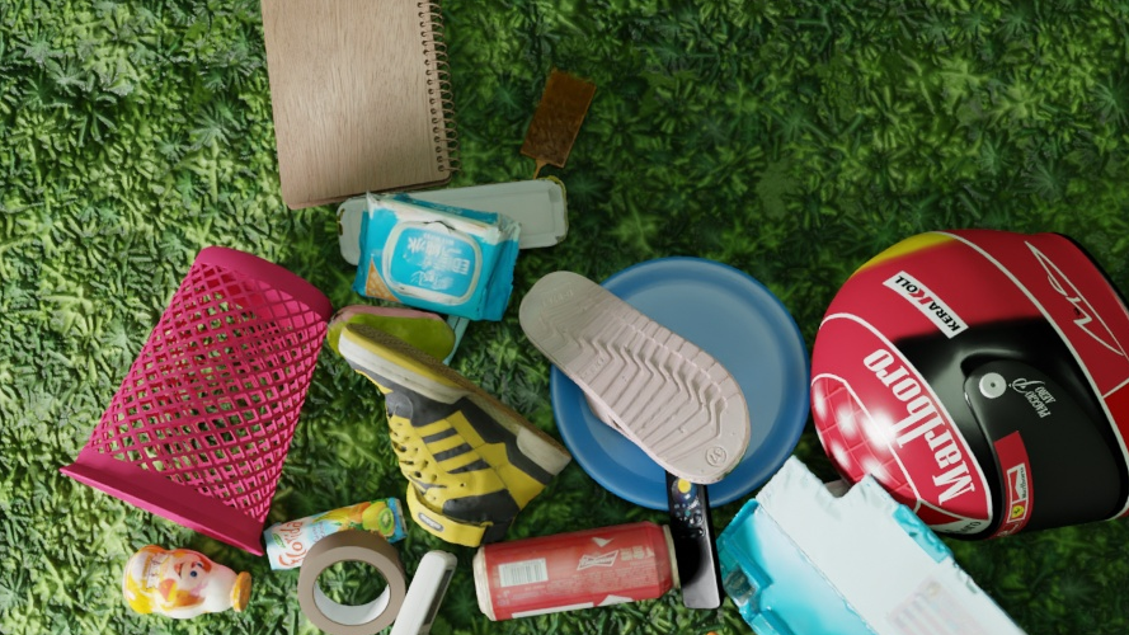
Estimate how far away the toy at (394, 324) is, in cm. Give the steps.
Opposite edges: (328, 326), (455, 338)
Physical span across the line of sight ~ 11.2 cm
Span in the image = sqrt((455 - 328)**2 + (338 - 326)**2) = 128 px
Focal length ~ 1170 px
Depth = focal length * physical span / span in the image = 1170 * 11.2 / 128 = 102.4 cm
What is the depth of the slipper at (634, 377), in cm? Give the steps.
Opposite edges: (532, 287), (743, 457)
Physical span across the line of sight ~ 23.0 cm
Span in the image = sqrt((743 - 532)**2 + (457 - 287)**2) = 271 px
Depth = focal length * physical span / span in the image = 1170 * 23.0 / 271 = 99.3 cm
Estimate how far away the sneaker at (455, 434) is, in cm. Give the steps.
Opposite edges: (339, 331), (553, 481)
Physical span across the line of sight ~ 22.1 cm
Span in the image = sqrt((553 - 339)**2 + (481 - 331)**2) = 261 px
Depth = focal length * physical span / span in the image = 1170 * 22.1 / 261 = 99.1 cm
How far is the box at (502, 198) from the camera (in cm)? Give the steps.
Opposite edges: (339, 235), (567, 211)
Physical span across the line of sight ~ 20.9 cm
Span in the image = sqrt((567 - 339)**2 + (235 - 211)**2) = 229 px
Depth = focal length * physical span / span in the image = 1170 * 20.9 / 229 = 106.8 cm
